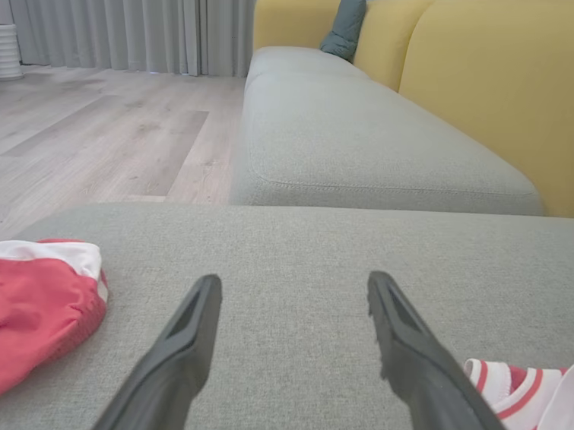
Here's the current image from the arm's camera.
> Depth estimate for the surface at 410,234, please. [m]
Along the camera's viewing axis, the surface at 410,234 is 0.391 m out.
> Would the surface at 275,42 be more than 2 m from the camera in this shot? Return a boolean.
true
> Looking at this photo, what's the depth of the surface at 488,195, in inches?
In camera coordinates, the surface at 488,195 has a depth of 25.2 in.
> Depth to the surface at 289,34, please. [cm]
Measured from the camera, the surface at 289,34 is 265.5 cm away.
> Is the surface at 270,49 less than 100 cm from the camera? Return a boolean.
false
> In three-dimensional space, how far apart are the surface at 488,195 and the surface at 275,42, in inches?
The distance separating the surface at 488,195 and the surface at 275,42 is roughly 94.7 in.
